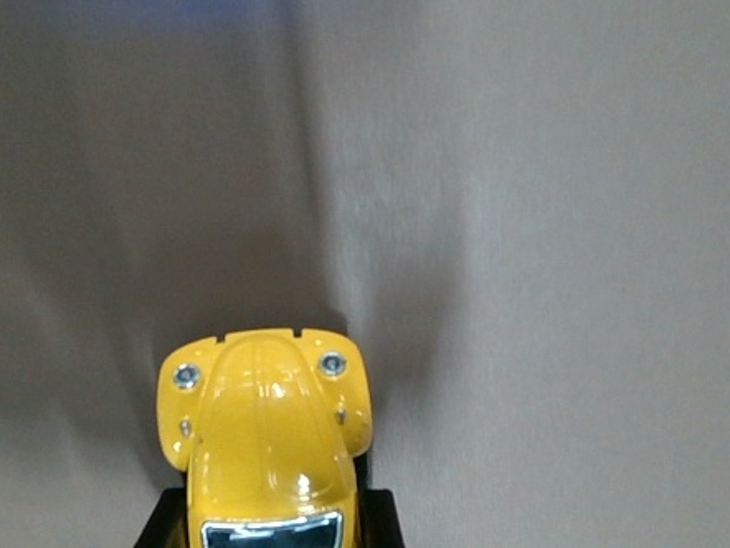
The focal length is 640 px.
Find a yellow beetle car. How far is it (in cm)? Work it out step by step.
Position in the image: (263, 411)
Opposite edges: (187, 504), (357, 504)
Size in pixels = 357 - 187 = 170 px
True size ~ 3.5 cm
Distance from the camera = focal length * true size / size in pixels = 640 * 3.5 / 170 = 13.2 cm
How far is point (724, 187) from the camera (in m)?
0.143
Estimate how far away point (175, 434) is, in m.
0.139
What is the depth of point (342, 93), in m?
0.131
